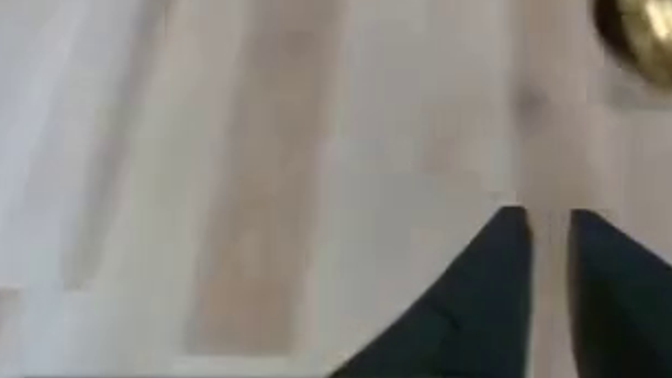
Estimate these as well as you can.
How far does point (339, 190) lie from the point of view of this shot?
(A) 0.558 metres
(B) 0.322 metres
B
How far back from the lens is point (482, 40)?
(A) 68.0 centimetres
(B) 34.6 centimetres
B
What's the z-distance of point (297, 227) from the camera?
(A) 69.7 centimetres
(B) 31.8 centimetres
B
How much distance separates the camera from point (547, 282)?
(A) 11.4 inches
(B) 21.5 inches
A
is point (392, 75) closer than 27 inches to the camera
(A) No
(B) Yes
B
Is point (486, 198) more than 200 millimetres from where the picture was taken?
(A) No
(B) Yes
B
